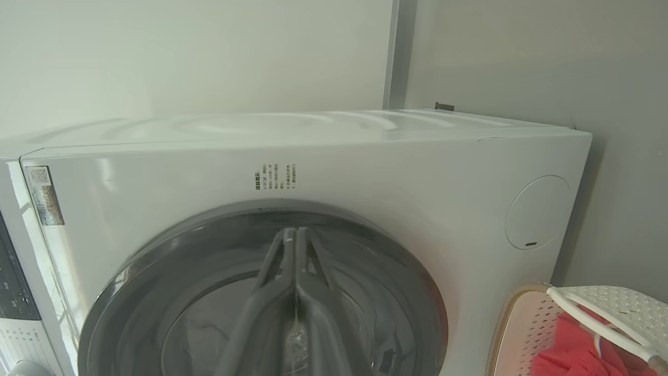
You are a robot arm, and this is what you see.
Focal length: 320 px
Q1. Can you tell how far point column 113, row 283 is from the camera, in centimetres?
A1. 34.9 cm

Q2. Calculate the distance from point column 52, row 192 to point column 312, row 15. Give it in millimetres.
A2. 755 mm

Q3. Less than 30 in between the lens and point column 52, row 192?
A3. yes

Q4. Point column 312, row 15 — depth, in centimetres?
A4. 88.7 cm

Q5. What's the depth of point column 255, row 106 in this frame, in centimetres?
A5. 90.9 cm

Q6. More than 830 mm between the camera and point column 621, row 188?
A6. no

